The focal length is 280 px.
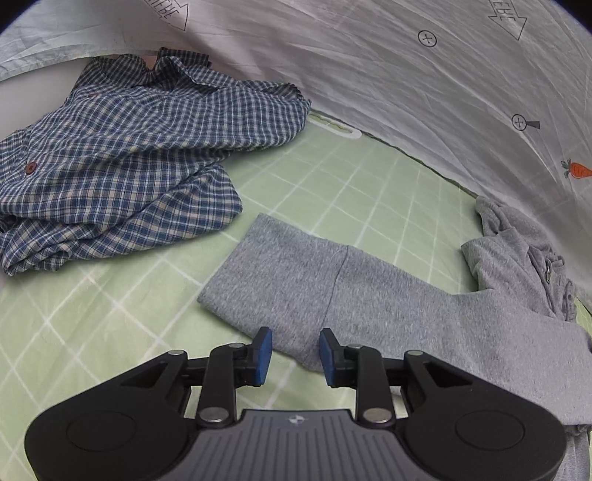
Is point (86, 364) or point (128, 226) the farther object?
point (128, 226)

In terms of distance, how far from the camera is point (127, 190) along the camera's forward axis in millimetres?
171

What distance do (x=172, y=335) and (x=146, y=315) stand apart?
0.023 m

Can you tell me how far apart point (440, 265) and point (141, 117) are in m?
0.345

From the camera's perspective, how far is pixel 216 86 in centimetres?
31.2

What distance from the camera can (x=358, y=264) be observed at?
0.688 ft

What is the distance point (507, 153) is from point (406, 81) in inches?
7.95

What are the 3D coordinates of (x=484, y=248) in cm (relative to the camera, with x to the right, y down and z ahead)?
(20.3, -2.3, 24.7)

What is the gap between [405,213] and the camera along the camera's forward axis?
0.288 meters

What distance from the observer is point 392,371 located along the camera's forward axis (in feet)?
0.301

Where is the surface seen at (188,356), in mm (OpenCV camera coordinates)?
(-65, 52, 153)

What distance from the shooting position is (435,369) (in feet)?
0.273

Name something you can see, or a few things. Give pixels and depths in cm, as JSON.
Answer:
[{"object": "plaid shirt", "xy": [118, 155], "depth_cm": 16.3}, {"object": "green grid mat", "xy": [93, 315], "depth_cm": 14.6}]

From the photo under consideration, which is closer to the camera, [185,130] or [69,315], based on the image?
[69,315]

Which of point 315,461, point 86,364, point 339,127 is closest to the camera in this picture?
point 315,461

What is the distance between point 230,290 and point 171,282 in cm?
4.3

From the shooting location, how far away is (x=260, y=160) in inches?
10.82

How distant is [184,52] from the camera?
12.32 inches
